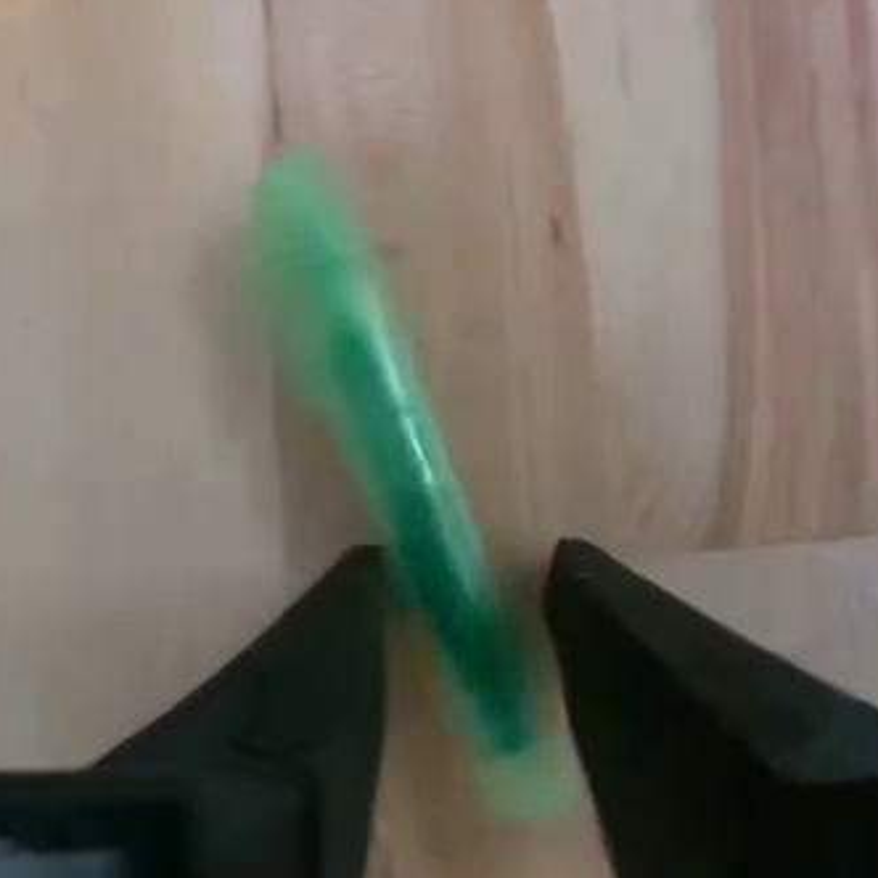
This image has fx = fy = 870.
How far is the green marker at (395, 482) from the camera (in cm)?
10.5
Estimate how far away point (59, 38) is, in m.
0.113
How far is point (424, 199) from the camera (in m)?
0.107
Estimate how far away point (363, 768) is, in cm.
8.0
